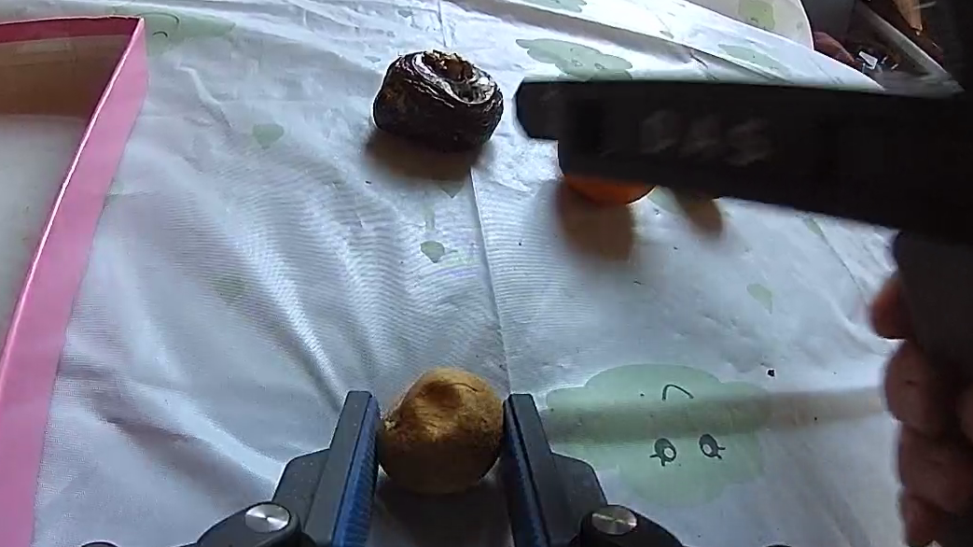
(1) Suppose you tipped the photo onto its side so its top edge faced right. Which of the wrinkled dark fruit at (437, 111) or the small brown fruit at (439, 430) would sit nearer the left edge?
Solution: The small brown fruit
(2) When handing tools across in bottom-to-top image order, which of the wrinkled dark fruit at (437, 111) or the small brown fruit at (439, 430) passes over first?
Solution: The small brown fruit
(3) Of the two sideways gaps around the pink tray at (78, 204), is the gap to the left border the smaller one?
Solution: Yes
